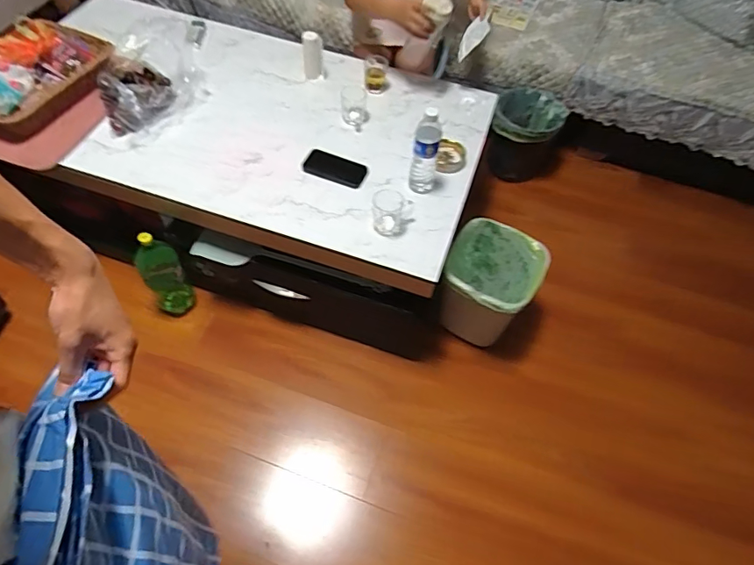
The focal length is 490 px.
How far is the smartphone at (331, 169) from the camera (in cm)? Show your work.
Edge pixels: (305, 159), (364, 178)
Physical size parallel to the image plane ≈ 16.0 cm
Size in pixels = √((364 − 305)² + (178 − 159)²) = 62 px
Depth = focal length × physical size / size in pixels = 490 × 16.0 / 62 = 126.5 cm
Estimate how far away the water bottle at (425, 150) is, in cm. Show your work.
Edge pixels: (431, 107), (420, 193)
Physical size parallel to the image plane ≈ 20.8 cm
Size in pixels = √((431 − 420)² + (193 − 107)²) = 87 px
Depth = focal length × physical size / size in pixels = 490 × 20.8 / 87 = 117.1 cm
